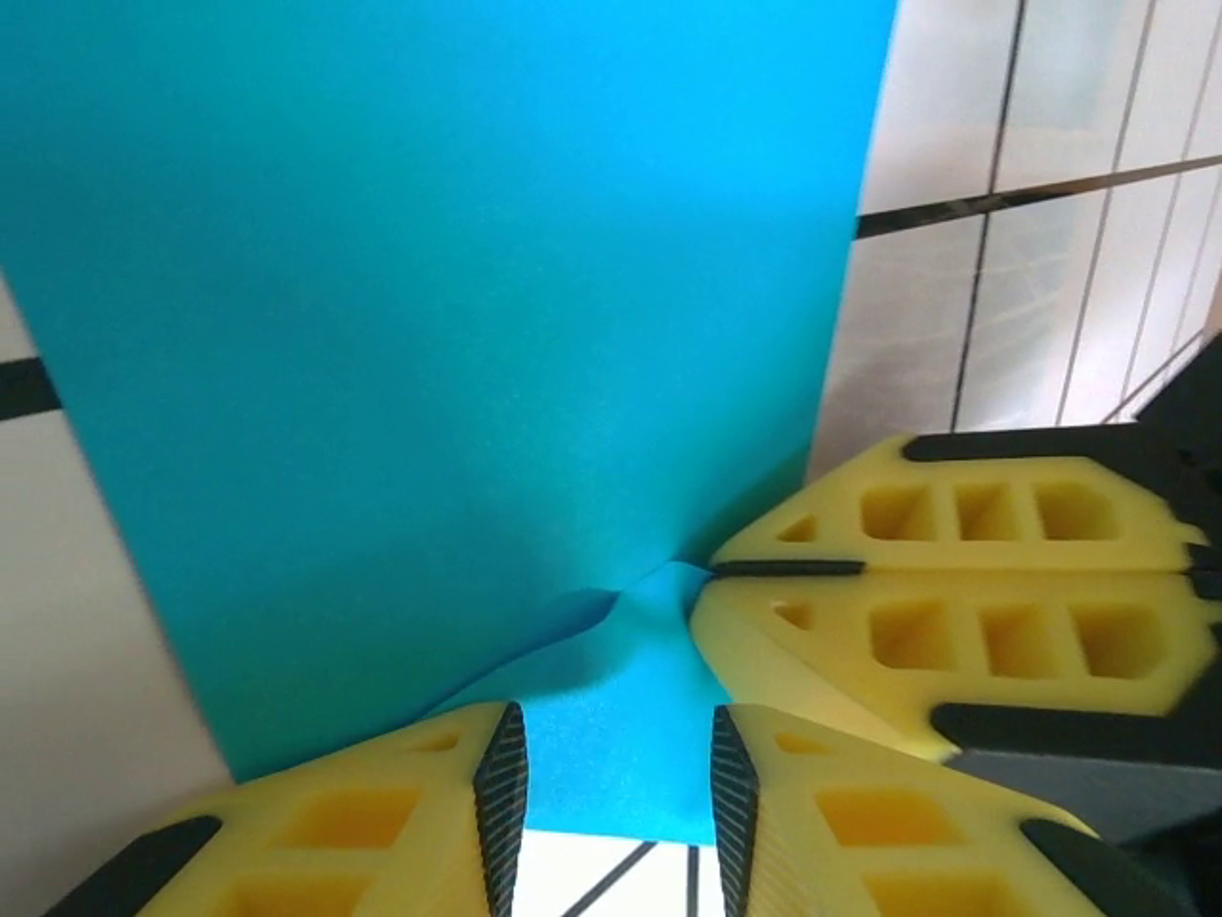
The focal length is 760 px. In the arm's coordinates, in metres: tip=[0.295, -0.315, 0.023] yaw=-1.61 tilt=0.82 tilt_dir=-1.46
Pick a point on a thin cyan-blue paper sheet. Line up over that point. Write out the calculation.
Thin cyan-blue paper sheet: at (430, 304)
Going straight down, the gripper lands at: (559, 699)
Gap right in the picture ≈ -0.014 m
Gap up in the picture ≈ 0.053 m
Picture right, in the arm's axes = (cos(yaw), sin(yaw)) = (cos(-1.61), sin(-1.61)) = (-0.039, -0.999)
Picture up, in the arm's axes = (-sin(yaw), cos(yaw)) = (0.999, -0.039)
Move = gap right × picture right + gap up × picture up = -0.014 × (-0.039, -0.999) + 0.053 × (0.999, -0.039) = (0.053, 0.012) m
Target = tip + move = (0.295, -0.315) + (0.053, 0.012) = (0.348, -0.303) m
Length of the move = √(0.053² + 0.012²) = 0.054 m
Already lined up (within 0.02 m)? 0.054 ≥ 0.02, so no
